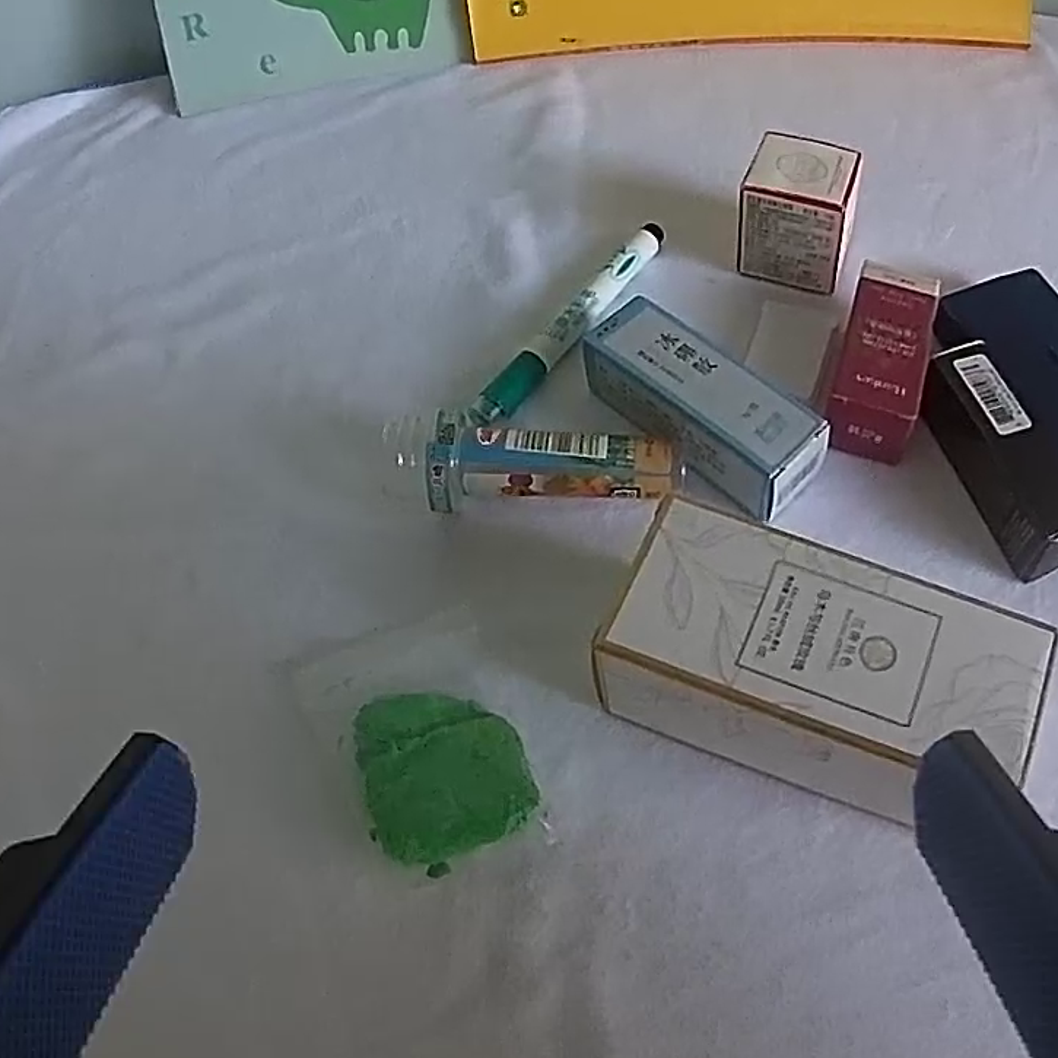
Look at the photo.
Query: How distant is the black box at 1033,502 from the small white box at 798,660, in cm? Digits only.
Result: 10.2
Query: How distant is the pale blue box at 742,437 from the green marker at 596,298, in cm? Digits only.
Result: 8.5
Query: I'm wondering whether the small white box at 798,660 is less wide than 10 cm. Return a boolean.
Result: True
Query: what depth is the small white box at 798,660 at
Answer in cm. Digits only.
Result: 19.7
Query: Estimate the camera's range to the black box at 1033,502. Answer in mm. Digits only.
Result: 238
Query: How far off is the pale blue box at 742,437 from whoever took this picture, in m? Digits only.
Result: 0.256
